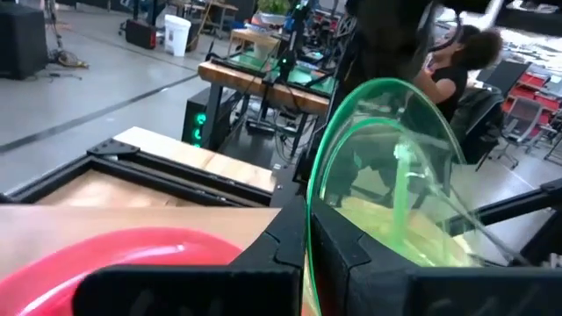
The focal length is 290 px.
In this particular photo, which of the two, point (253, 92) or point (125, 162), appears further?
point (253, 92)

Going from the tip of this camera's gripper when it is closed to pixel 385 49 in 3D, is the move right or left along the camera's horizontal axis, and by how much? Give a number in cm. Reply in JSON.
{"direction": "right", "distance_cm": 7.0}

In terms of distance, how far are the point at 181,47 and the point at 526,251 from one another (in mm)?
5105

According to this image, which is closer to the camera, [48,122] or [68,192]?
[68,192]

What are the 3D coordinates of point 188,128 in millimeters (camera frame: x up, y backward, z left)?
(215, -1938, 646)

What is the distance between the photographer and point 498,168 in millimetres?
4050

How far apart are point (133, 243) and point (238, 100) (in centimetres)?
208.9

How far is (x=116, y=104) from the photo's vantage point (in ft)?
8.685

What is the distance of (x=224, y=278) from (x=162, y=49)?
549.3 centimetres

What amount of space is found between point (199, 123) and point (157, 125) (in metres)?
0.833

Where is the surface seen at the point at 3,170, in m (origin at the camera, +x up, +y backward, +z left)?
(-0.059, -1.547, 1.535)

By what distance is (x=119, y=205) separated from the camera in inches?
16.21

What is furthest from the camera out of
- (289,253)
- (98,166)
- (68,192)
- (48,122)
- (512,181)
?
(512,181)

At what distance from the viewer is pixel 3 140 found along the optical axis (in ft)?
5.750

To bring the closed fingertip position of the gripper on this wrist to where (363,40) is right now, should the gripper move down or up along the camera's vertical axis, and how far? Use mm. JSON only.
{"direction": "up", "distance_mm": 111}

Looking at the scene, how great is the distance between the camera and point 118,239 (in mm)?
159

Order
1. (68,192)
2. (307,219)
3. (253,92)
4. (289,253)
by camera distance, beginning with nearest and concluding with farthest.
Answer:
1. (289,253)
2. (307,219)
3. (68,192)
4. (253,92)

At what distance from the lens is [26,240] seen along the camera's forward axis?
0.161m

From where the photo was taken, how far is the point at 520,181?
12.407ft

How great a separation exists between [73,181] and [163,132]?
2.123 metres

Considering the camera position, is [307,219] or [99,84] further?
[99,84]

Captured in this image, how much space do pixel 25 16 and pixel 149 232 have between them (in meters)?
3.320

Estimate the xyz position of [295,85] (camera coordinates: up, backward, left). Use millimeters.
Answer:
(389, -1483, -65)

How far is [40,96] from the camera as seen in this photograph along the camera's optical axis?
2377mm

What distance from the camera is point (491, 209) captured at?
417 mm

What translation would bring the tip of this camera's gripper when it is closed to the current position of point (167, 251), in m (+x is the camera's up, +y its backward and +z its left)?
(-0.034, -0.056, 0.078)

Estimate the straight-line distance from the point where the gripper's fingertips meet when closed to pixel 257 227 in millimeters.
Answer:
127
